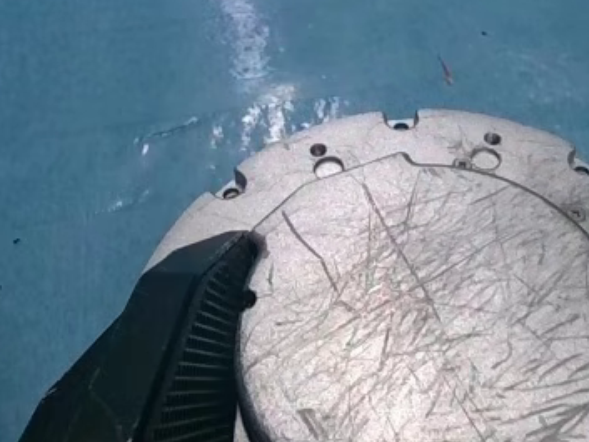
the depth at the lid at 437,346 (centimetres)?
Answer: 8.7 cm
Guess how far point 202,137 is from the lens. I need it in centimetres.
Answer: 17.7 cm
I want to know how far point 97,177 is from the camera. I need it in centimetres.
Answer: 17.4 cm
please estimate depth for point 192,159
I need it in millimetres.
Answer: 174 mm
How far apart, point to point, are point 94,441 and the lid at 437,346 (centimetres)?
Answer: 4.4 cm
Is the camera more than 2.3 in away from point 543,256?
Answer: yes
